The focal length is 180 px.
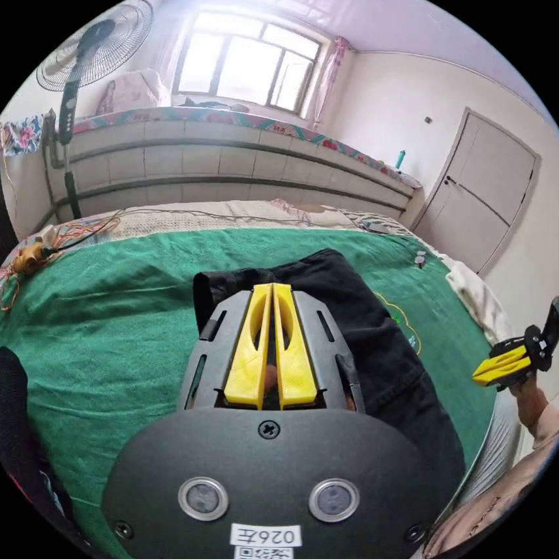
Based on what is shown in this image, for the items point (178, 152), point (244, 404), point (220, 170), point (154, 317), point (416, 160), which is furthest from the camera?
point (416, 160)

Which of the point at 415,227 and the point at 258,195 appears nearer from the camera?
the point at 258,195

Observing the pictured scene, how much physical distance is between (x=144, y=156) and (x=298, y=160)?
3.241ft

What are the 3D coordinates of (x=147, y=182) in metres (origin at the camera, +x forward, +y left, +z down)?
(0.827, 0.764, -0.581)

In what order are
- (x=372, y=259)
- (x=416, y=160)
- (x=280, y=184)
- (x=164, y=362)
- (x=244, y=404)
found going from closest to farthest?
(x=244, y=404)
(x=164, y=362)
(x=372, y=259)
(x=280, y=184)
(x=416, y=160)

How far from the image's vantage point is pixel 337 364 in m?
0.071

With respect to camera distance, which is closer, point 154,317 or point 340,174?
point 154,317

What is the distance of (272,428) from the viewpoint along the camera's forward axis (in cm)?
4.5

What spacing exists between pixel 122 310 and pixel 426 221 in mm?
2845

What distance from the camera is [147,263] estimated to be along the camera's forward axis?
11.06 inches

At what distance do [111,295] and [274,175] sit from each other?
1.235 meters

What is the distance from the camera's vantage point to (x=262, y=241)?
41.6 cm

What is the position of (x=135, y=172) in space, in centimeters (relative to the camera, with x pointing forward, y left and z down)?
(75.0, 80.6, -62.2)

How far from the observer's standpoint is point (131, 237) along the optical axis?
0.363 m

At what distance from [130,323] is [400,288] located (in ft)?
2.037

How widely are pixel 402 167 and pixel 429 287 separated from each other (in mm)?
2436

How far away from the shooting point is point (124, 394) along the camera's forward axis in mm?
148

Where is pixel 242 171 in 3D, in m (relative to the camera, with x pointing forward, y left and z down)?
(1.066, 0.236, -0.698)

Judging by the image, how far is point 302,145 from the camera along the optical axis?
1.083 m

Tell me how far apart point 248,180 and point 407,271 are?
3.518ft

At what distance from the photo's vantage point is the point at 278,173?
1177 mm

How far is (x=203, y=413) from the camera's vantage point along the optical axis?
0.150 ft

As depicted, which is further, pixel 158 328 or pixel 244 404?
pixel 158 328
